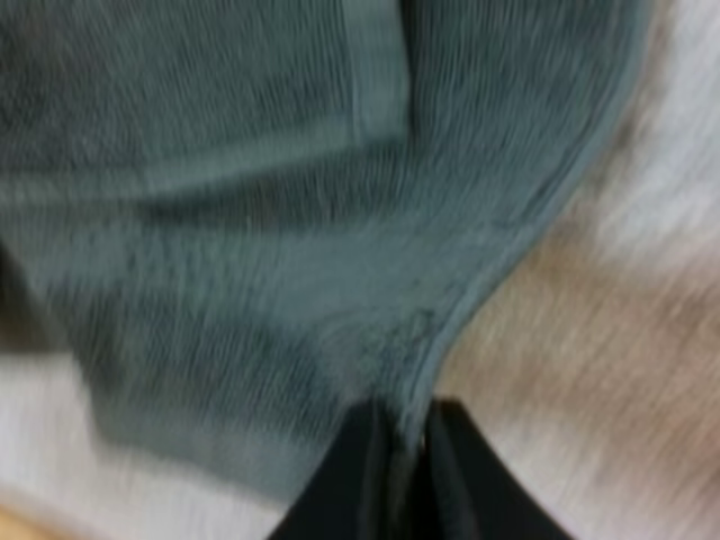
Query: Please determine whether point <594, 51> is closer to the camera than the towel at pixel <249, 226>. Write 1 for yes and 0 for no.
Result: 1
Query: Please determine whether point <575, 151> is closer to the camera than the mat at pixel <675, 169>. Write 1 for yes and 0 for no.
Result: 1
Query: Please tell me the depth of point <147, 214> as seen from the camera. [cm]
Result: Its depth is about 16.2 cm.
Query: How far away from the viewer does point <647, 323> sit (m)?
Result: About 0.159 m from the camera.
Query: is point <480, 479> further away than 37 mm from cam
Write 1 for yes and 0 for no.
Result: 1
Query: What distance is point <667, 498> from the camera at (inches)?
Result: It's about 6.4 in away.
